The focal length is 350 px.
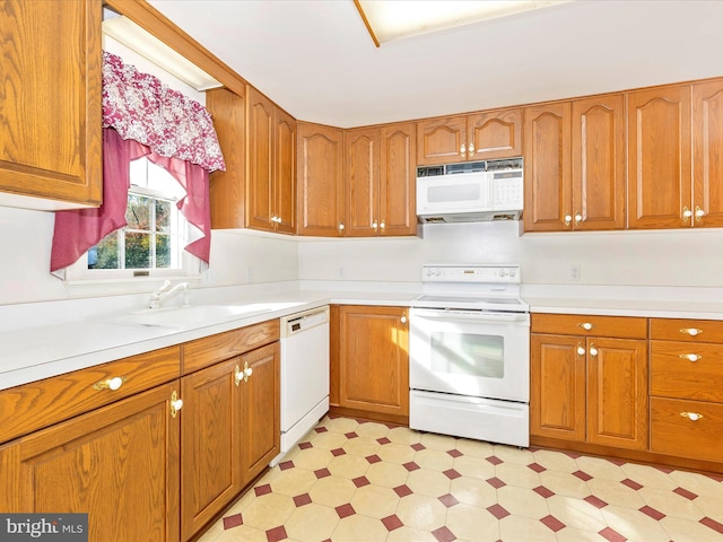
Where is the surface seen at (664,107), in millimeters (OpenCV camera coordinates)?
(1881, -1012, 2201)

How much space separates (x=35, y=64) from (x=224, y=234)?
1388 millimetres

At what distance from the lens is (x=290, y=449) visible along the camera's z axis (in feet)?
7.23

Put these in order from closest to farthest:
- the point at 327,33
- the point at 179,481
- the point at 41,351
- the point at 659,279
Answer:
the point at 41,351
the point at 179,481
the point at 327,33
the point at 659,279

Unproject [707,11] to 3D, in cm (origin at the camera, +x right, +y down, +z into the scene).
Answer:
(149, -111, 152)

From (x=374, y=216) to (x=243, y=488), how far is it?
197cm

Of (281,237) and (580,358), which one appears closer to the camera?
(580,358)

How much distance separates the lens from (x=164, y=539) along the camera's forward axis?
1278 millimetres

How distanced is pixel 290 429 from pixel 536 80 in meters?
2.54

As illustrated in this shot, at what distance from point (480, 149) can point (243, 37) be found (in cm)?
166

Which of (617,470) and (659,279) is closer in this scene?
(617,470)

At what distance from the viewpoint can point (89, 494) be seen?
1033 millimetres

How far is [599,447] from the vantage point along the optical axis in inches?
84.6

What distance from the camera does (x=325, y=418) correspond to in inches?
106

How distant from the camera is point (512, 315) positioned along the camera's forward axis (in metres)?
2.20

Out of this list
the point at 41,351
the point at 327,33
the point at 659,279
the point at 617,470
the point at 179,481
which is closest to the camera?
the point at 41,351

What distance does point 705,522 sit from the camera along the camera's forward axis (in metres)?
1.60

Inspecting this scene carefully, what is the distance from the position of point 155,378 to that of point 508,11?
204 centimetres

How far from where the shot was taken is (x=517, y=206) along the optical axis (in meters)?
2.39

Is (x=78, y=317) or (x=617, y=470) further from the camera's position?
(x=617, y=470)

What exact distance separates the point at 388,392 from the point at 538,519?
115 cm

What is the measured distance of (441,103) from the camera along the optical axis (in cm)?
242

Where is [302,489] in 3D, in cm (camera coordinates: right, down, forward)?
(-31, 113, 184)
